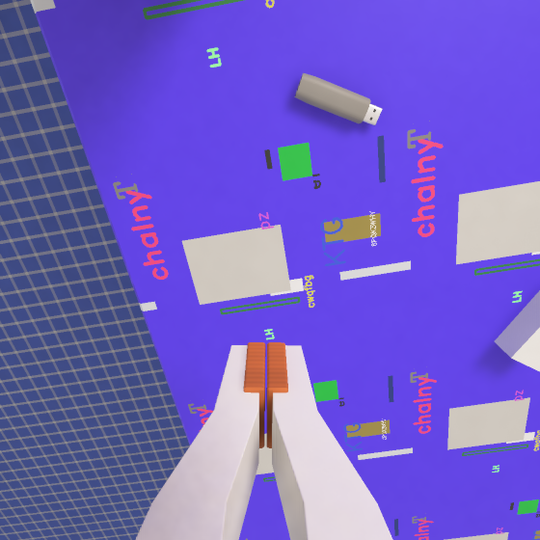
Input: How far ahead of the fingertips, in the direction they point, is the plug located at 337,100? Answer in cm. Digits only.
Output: 8.0
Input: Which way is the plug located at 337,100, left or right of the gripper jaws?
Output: right
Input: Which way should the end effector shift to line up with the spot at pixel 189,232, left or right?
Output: left
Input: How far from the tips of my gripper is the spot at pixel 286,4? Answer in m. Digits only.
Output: 0.153
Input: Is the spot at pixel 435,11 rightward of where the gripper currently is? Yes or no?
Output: yes
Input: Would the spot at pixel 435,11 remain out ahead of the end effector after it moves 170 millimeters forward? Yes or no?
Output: no
